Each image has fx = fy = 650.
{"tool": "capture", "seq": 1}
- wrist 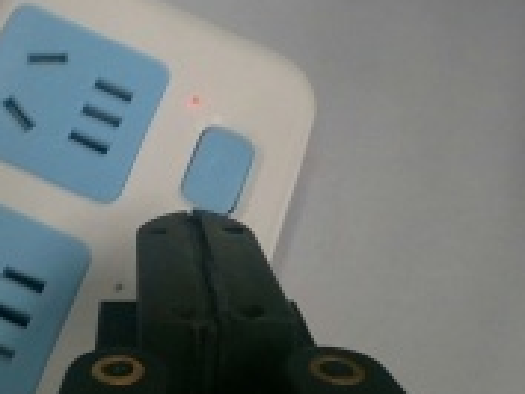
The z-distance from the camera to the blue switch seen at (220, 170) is 5.0 in.
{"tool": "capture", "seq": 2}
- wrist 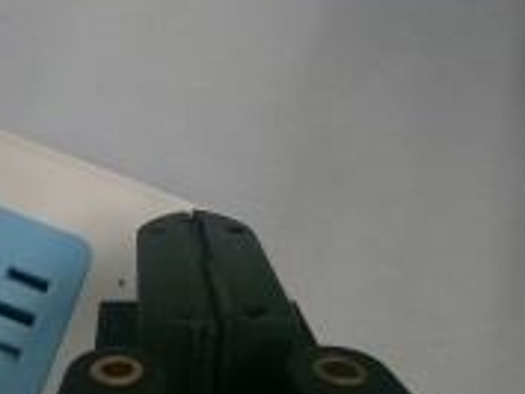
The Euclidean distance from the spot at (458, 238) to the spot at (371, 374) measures 4.4 in.
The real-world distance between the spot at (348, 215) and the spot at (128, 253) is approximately 2.7 in.
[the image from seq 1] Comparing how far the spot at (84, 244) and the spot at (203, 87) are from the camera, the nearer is the spot at (84, 244).
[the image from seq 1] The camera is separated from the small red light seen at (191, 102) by 5.2 in.
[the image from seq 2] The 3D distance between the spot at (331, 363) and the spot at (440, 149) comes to 4.8 in.
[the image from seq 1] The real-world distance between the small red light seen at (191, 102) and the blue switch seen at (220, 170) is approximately 0.6 in.
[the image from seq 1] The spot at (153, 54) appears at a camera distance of 5.2 in.
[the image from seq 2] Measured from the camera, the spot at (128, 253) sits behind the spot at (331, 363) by 1.6 in.
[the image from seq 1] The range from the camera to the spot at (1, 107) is 4.6 in.
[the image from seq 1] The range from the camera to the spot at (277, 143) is 5.3 in.
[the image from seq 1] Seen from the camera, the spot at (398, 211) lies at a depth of 6.9 in.
